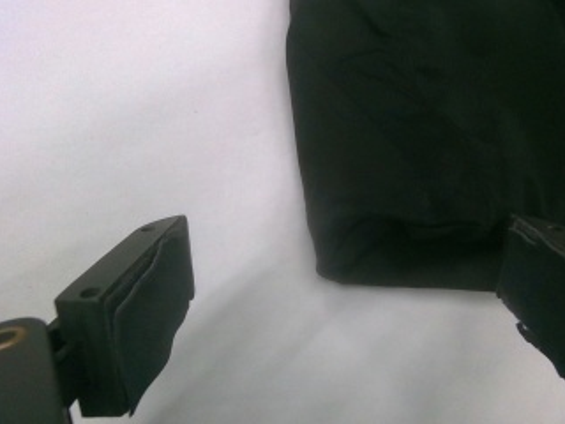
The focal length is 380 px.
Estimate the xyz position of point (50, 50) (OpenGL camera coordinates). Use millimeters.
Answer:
(-100, 70, -172)

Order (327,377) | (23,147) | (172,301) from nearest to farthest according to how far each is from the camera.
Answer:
(172,301), (327,377), (23,147)

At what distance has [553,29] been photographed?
0.636 feet

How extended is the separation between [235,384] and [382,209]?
77 millimetres

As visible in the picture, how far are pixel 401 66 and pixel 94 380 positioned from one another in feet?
0.563

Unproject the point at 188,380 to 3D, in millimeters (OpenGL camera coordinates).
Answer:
(-29, -52, -121)

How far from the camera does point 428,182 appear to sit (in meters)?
0.150

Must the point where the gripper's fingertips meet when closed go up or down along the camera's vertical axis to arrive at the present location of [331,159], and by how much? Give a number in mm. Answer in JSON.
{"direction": "up", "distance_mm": 28}

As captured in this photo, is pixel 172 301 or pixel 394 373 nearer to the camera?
pixel 172 301

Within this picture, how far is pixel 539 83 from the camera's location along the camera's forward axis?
0.180m

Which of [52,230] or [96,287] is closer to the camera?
[96,287]

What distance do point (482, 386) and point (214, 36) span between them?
0.189m

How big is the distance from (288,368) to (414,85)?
134mm

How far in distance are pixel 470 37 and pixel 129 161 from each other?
0.571 feet

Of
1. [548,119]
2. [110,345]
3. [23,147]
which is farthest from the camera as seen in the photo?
[548,119]

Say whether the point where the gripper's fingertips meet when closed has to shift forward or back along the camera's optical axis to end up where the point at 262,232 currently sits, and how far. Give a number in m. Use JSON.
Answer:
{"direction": "forward", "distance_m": 0.033}

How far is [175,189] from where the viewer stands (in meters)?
0.149

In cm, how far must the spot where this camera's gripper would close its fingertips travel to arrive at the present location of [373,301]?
4.0

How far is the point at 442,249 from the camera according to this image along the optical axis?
0.136m

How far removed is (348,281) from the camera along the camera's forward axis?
0.458ft

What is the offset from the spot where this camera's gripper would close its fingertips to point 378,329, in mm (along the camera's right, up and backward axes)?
(17, -34, -22)

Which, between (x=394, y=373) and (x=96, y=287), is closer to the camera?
(x=96, y=287)

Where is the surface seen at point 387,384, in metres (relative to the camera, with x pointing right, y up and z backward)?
(0.036, -0.058, -0.127)

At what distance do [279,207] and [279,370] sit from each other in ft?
0.195

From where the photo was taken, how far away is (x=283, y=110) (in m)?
0.174

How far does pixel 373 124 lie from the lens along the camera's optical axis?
0.164 m

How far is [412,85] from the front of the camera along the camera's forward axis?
0.174 meters
